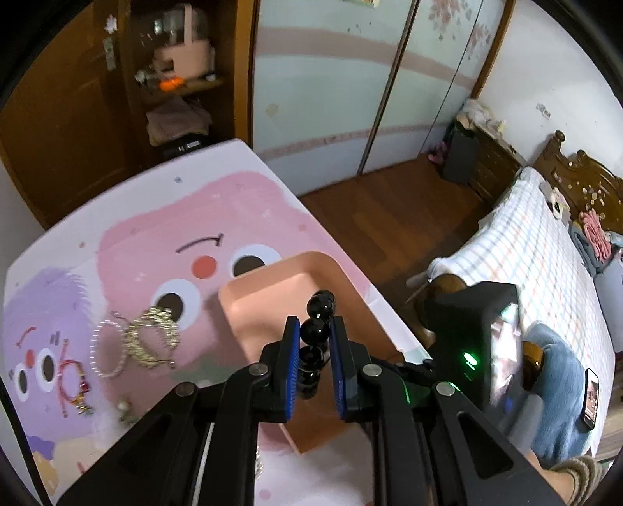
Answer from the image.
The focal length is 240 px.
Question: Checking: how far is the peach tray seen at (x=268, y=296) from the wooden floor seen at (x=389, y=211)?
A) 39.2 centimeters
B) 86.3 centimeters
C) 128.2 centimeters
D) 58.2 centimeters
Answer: C

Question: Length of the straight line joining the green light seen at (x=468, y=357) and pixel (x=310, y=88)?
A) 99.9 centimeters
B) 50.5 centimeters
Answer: A

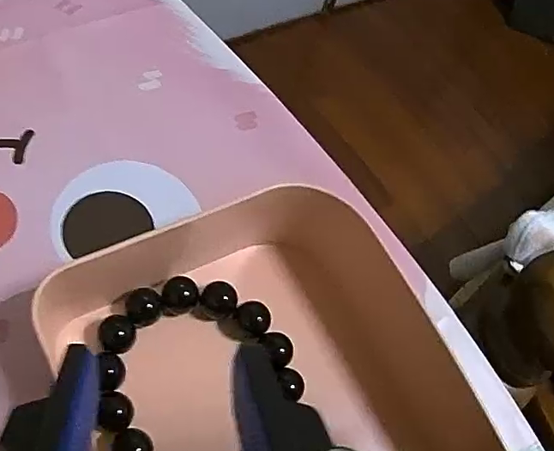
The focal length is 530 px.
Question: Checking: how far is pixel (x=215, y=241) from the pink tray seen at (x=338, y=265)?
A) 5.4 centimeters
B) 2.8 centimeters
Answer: A

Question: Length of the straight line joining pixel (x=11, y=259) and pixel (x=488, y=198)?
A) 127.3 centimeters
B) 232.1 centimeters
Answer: A

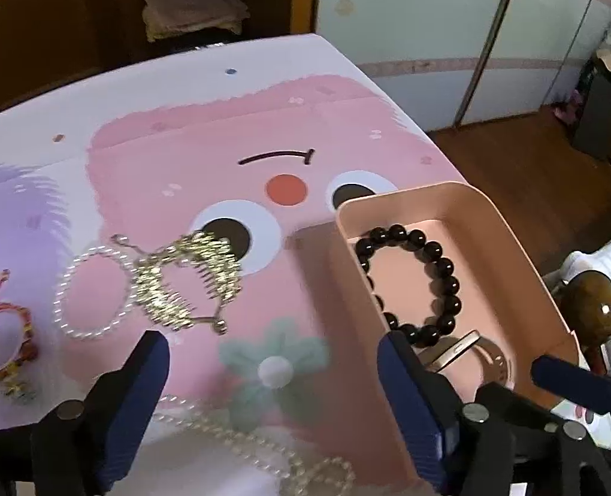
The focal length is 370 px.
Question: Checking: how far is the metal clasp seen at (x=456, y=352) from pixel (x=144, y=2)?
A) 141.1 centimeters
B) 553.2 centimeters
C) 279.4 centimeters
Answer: A

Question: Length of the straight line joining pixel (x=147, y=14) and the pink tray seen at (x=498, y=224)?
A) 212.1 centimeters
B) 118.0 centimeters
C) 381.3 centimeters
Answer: B

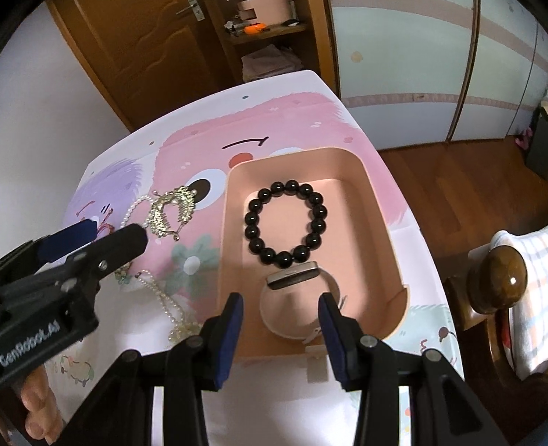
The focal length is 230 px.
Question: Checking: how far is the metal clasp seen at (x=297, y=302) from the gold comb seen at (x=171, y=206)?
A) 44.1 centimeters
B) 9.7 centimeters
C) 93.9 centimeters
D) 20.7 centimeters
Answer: D

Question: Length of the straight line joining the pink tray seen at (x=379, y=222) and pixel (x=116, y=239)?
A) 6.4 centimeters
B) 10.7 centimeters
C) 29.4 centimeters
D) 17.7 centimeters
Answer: D

